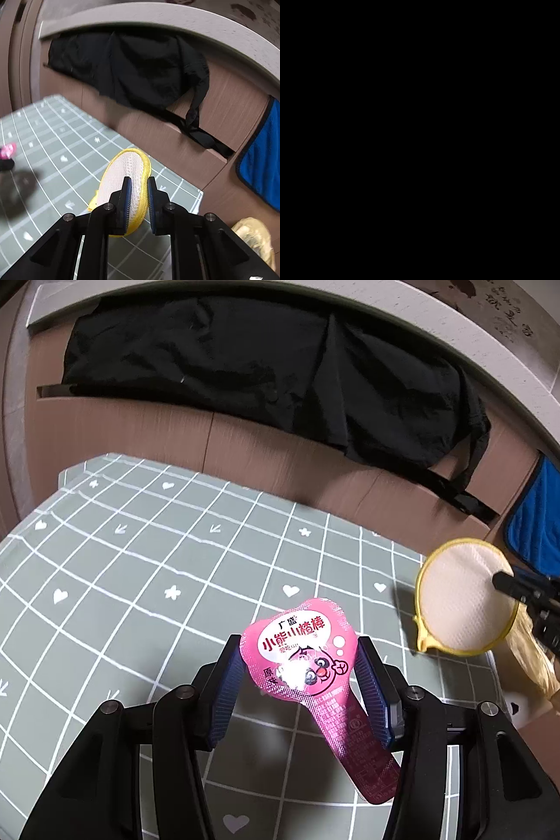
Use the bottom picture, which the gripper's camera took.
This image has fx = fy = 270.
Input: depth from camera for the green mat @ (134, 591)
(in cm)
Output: 19.5
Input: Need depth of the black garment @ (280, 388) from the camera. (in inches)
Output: 10.0
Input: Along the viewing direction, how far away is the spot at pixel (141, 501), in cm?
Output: 28.2
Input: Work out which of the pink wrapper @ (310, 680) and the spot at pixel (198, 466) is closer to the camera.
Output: pink wrapper @ (310, 680)
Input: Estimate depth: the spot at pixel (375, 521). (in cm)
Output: 35.6
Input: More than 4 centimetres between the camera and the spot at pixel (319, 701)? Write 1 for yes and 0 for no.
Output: 1
